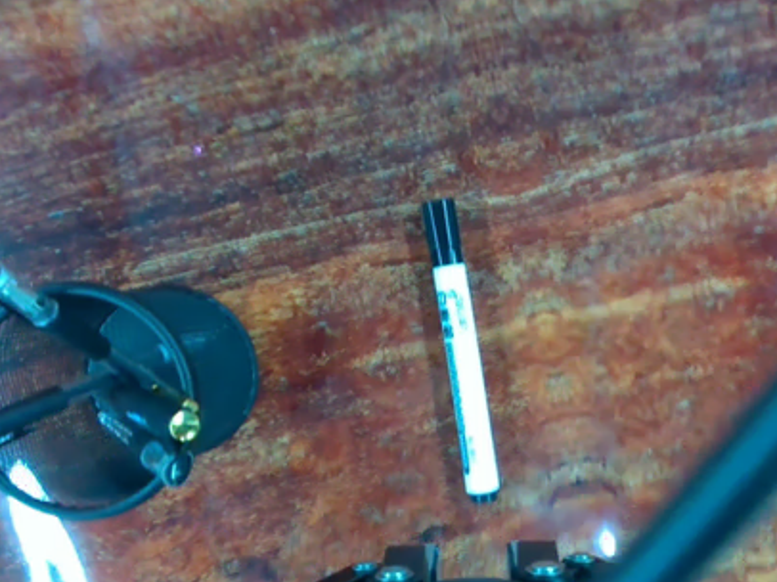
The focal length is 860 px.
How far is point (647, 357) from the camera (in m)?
0.410
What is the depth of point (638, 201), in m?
0.404
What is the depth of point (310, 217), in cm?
41.4
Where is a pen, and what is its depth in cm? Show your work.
Pixel: (471, 404)
Edges: (438, 202), (486, 502)
Apparent size = sqrt((486 - 438)**2 + (502 - 202)**2) = 304 px
Actual size ~ 14.2 cm
Depth = focal length * actual size / apparent size = 860 * 14.2 / 304 = 40.2 cm
